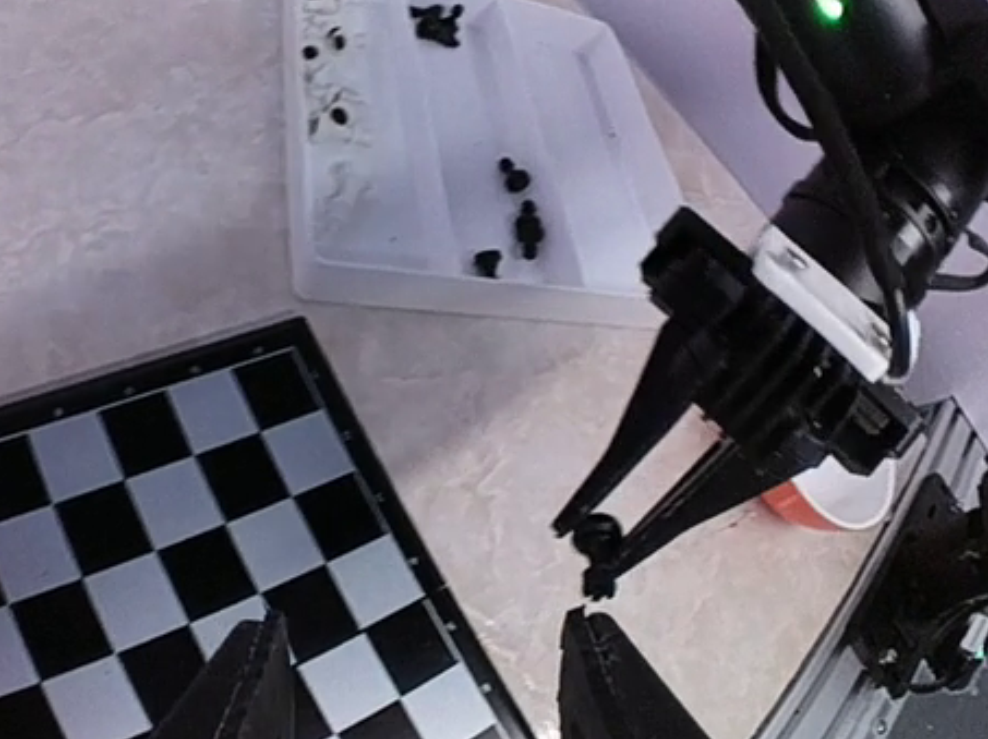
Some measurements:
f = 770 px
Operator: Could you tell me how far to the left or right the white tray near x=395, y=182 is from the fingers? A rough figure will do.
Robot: 1 cm left
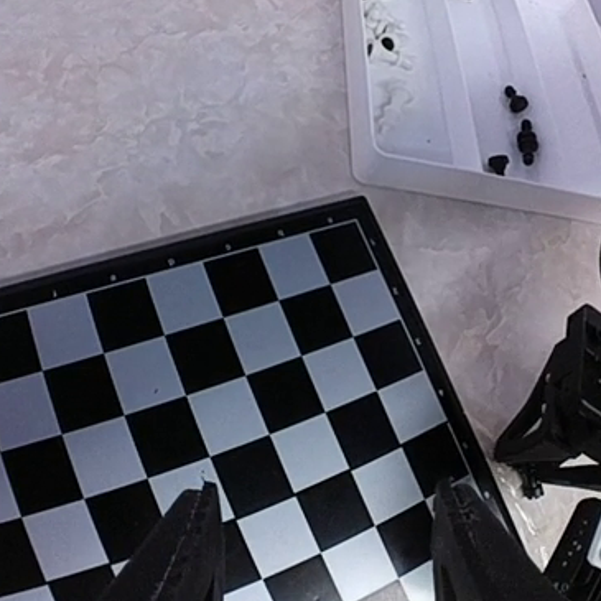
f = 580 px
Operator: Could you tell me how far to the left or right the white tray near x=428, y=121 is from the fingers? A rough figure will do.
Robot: 8 cm right
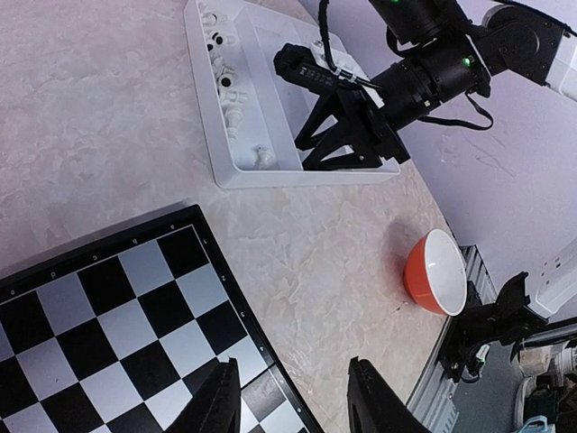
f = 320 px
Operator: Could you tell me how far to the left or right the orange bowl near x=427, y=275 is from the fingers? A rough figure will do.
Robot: 16 cm right
